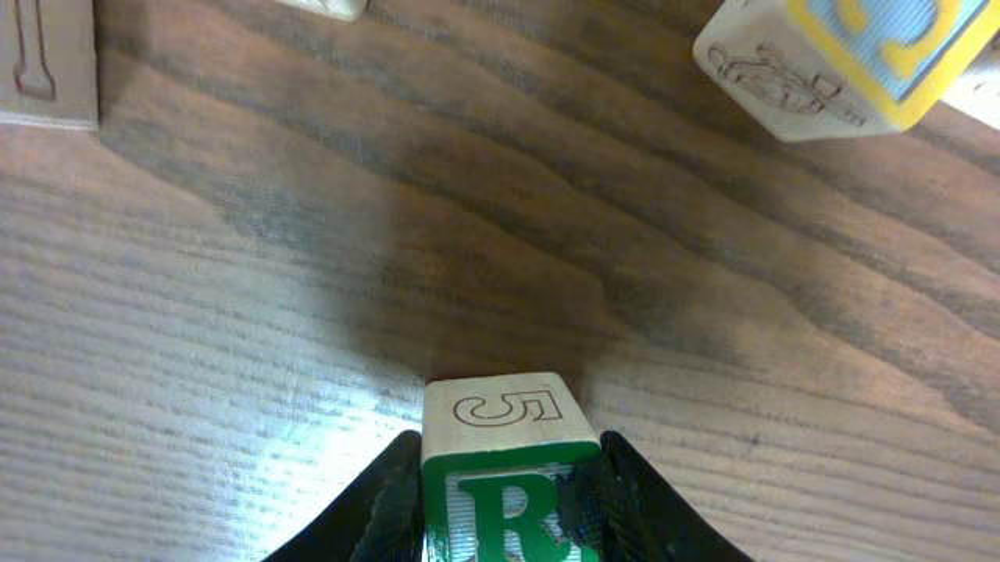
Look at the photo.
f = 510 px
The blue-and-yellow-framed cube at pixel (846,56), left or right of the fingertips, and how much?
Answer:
0.052 m right.
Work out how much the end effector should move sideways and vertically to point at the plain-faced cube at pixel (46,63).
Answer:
0.071 m left, 0.068 m up.
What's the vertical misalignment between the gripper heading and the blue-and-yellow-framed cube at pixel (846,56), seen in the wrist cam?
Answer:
0.069 m up.
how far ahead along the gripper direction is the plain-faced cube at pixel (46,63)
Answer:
0.016 m.
